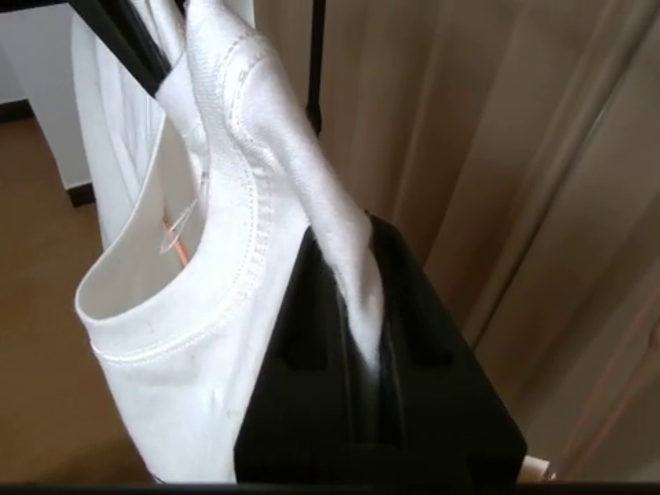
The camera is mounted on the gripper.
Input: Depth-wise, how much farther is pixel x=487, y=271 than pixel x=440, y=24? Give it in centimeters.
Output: Just about 15.1 cm.
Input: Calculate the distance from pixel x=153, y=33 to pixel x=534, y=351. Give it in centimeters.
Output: It comes to 110.7 cm.
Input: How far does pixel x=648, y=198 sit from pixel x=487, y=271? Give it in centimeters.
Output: My estimate is 39.1 cm.
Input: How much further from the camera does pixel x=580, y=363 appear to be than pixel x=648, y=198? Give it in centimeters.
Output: Around 20.1 cm, I think.
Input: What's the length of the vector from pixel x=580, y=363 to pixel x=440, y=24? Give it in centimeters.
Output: Estimated: 76.1 cm.
